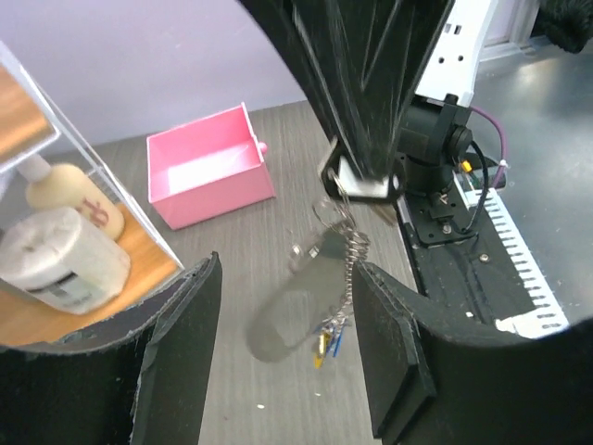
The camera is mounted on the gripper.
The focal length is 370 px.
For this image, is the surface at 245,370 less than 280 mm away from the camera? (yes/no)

No

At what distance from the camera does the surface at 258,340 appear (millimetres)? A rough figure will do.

424 mm

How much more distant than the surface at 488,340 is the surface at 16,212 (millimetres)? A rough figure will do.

589 mm

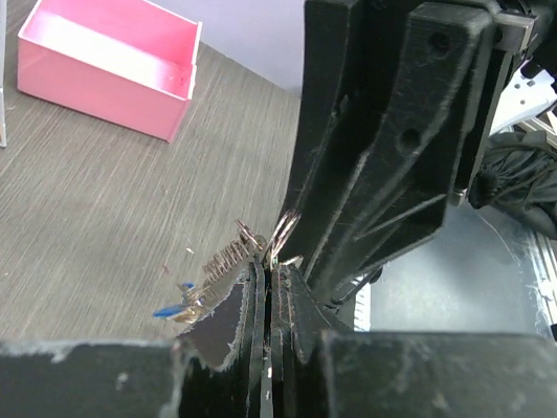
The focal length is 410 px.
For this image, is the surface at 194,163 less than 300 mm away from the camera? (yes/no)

No

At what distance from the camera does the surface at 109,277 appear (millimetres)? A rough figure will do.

374 mm

